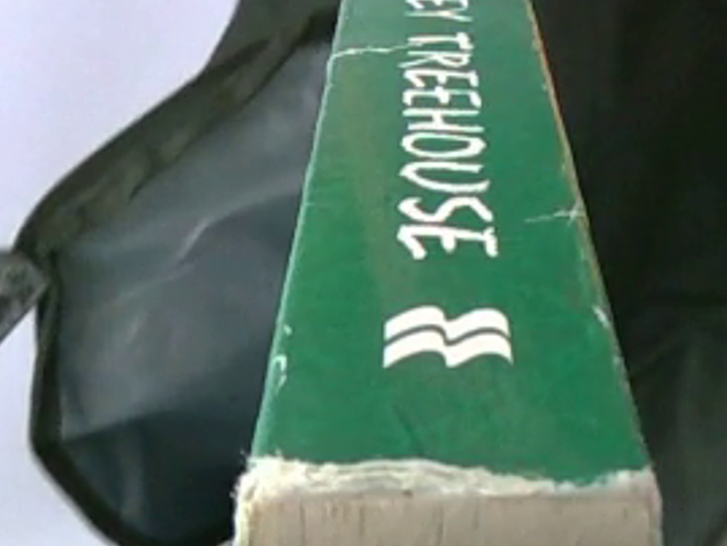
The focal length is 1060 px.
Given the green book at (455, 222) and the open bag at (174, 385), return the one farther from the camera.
I think the open bag.
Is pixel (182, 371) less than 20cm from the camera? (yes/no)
No
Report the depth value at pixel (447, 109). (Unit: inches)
It's about 4.0in away.
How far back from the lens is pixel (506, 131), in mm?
It's roughly 96mm from the lens.
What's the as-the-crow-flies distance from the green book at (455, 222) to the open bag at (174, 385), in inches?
About 11.8in.
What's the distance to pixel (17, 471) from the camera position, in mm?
Its depth is about 838mm.
